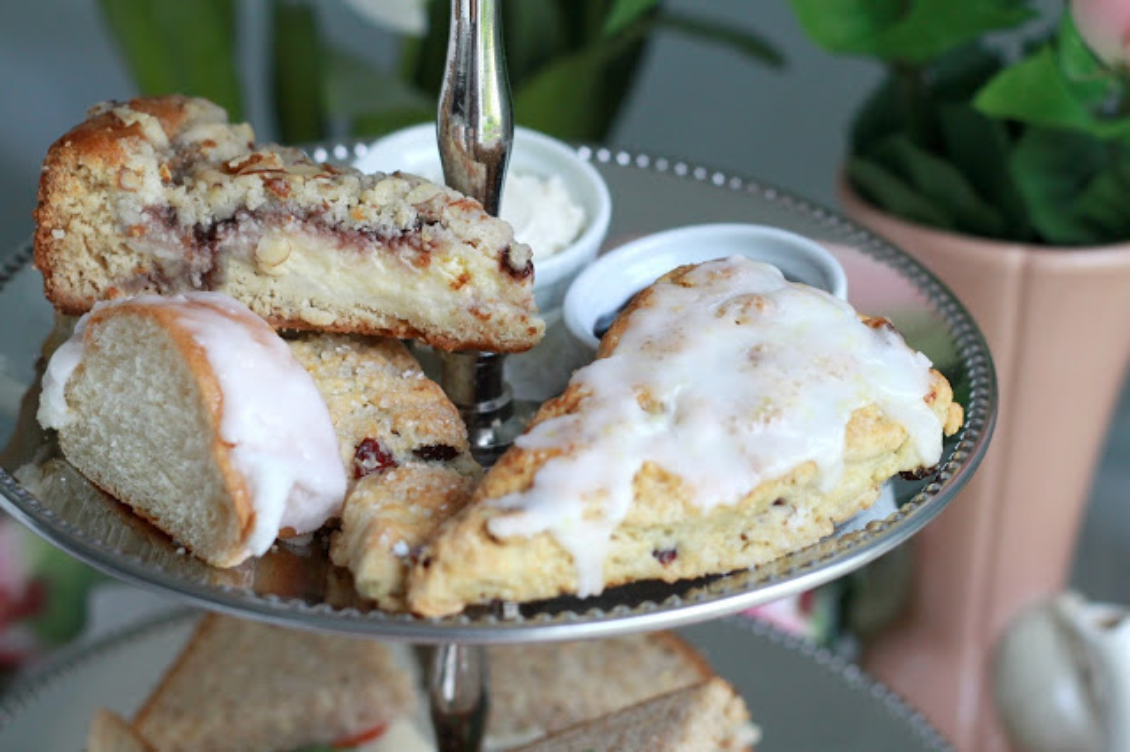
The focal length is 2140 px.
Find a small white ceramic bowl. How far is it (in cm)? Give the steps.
Location: (689, 249)
Opposite edges: (565, 295), (827, 249)
Span in pixels = sqrt((827 - 565)**2 + (295 - 249)**2) = 266 px
Actual span ~ 5.9 cm
Depth = focal length * actual span / span in pixels = 2140 * 5.9 / 266 = 47.5 cm
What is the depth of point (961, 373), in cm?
46.7
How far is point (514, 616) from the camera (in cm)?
39.1
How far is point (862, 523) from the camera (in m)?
0.417
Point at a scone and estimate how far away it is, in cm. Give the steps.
Location: (696, 443)
Opposite edges: (410, 586), (908, 348)
Span in pixels = sqrt((908 - 410)**2 + (586 - 348)**2) = 552 px
Actual span ~ 10.5 cm
Depth = focal length * actual span / span in pixels = 2140 * 10.5 / 552 = 40.7 cm
